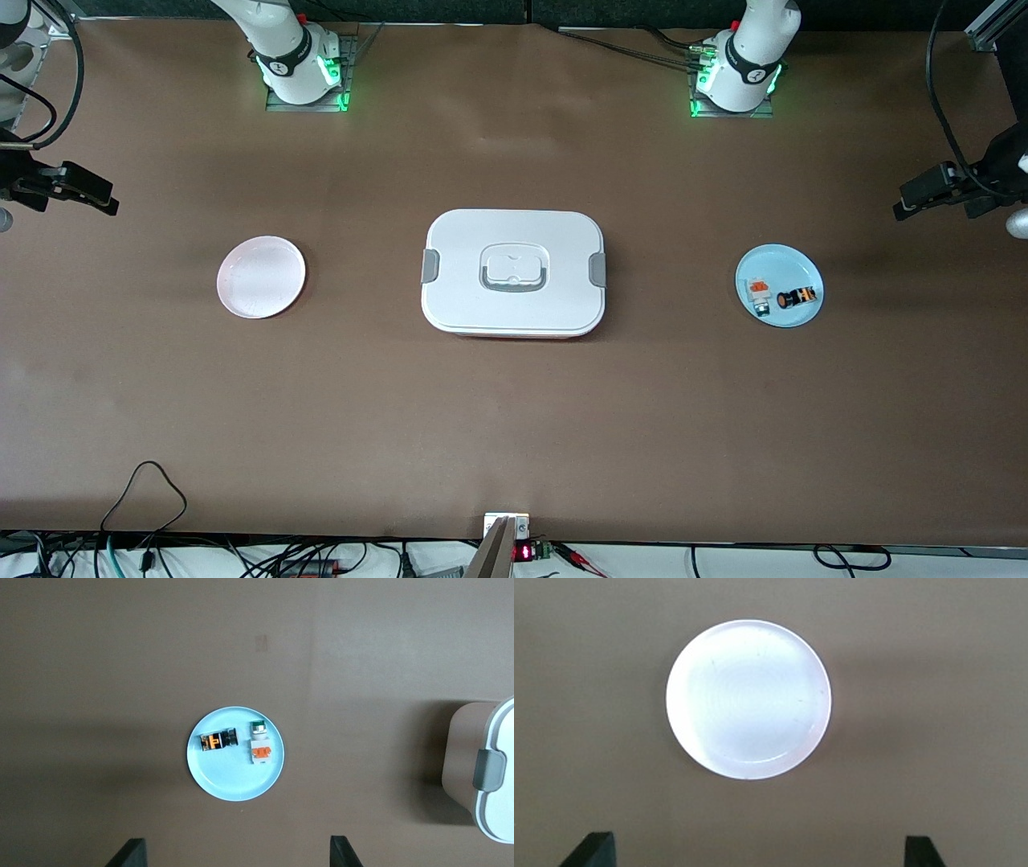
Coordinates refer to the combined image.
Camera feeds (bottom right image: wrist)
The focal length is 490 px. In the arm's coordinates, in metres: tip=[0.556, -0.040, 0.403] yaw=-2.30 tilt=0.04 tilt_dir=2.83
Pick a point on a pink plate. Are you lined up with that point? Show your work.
Pink plate: at (749, 699)
Going straight down, the gripper lands at: (780, 667)
Offset right in the image: about -0.036 m
Offset up in the image: about -0.036 m
Image right, in the arm's axes = (cos(yaw), sin(yaw)) = (cos(-2.30), sin(-2.30)) = (-0.666, -0.746)
Image up, in the arm's axes = (-sin(yaw), cos(yaw)) = (0.746, -0.666)
Move = offset right * image right + offset up * image up = -0.036 * (-0.666, -0.746) + (-0.036) * (0.746, -0.666) = (-0.003, 0.051) m
Goal = tip + move = (0.556, -0.040) + (-0.003, 0.051) = (0.553, 0.011) m
Length of the move = sqrt((-0.003)^2 + 0.051^2) = 0.051 m
Lined up (within 0.02 m)? 0.051 >= 0.02, so no
